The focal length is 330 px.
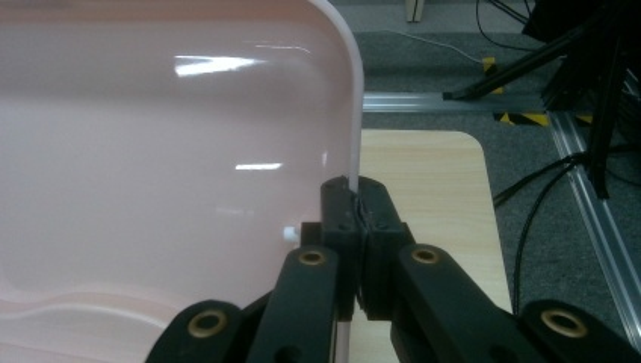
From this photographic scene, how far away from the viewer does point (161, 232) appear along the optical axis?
180 mm

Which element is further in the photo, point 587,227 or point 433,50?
point 433,50

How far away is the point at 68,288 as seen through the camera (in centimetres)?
18.5

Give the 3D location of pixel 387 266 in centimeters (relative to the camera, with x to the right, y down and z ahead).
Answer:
(1.6, 2.0, 7.8)

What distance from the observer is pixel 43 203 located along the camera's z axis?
0.19 m

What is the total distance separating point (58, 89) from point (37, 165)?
0.04 meters

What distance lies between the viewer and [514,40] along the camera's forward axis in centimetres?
121.4

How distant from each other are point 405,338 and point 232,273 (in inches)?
4.70

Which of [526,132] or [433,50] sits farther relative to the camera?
[433,50]

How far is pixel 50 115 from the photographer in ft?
0.60

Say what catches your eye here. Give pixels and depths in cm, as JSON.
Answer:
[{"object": "metal rail", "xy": [596, 220], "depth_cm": 87.1}]

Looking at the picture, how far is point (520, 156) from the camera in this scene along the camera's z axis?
0.99 metres

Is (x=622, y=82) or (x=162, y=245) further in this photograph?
(x=622, y=82)

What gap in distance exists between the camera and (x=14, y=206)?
0.19 meters

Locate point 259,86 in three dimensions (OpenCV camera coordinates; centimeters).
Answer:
(-3.0, -4.8, 16.5)

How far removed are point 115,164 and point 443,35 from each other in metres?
1.36

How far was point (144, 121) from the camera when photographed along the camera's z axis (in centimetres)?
17.9

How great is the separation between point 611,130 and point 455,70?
0.49m
